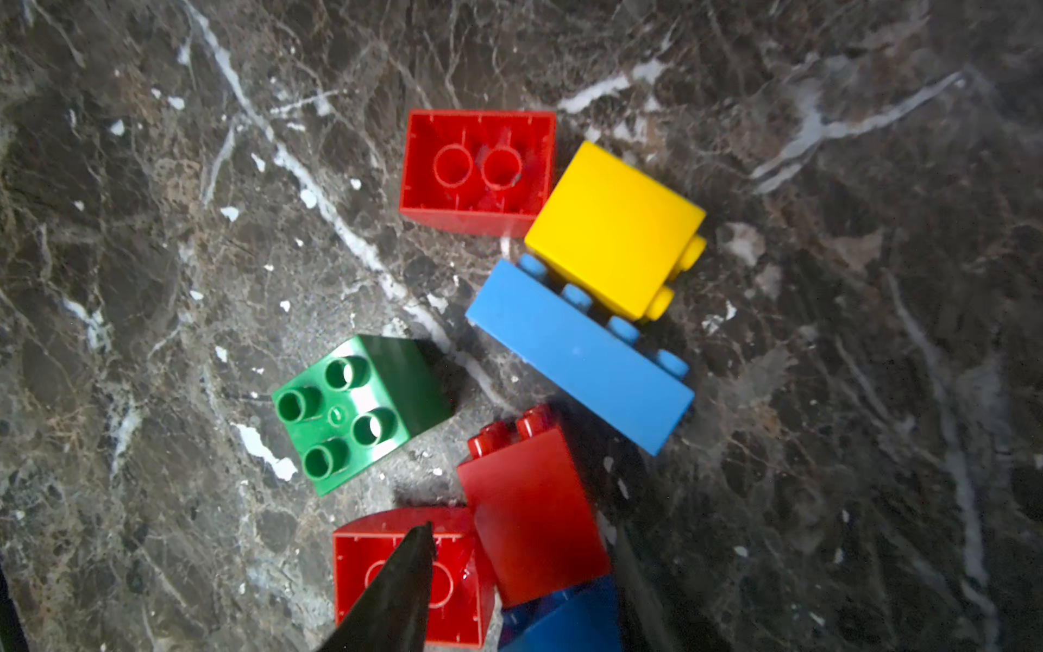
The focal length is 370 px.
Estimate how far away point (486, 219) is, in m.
0.12
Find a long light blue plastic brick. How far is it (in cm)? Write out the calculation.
Pixel: (632, 390)
Edges: (487, 279), (681, 418)
Apparent span = √((681 - 487)² + (418 - 279)²) = 239 px
Physical span ≈ 6.3 cm
Depth = focal length × physical span / apparent span = 370 × 6.3 / 239 = 9.8 cm
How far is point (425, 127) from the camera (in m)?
0.12
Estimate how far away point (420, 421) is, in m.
0.11
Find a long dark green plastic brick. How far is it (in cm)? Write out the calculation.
Pixel: (364, 399)
Edges: (326, 355), (388, 454)
Apparent span = √((388 - 326)² + (454 - 355)²) = 117 px
Physical span ≈ 3.0 cm
Depth = focal length × physical span / apparent span = 370 × 3.0 / 117 = 9.5 cm
